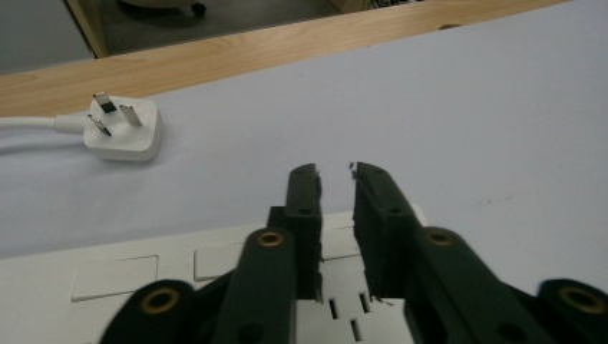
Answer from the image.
Measured from the camera, the white socket strip located at (129,275) is 123 mm away.
The range from the camera to point (233,16) is 1553 mm.
Along the camera's viewing axis, point (248,303) is 53 mm out.
Of the pair point (502,91) and point (185,171), the one farther out is point (502,91).
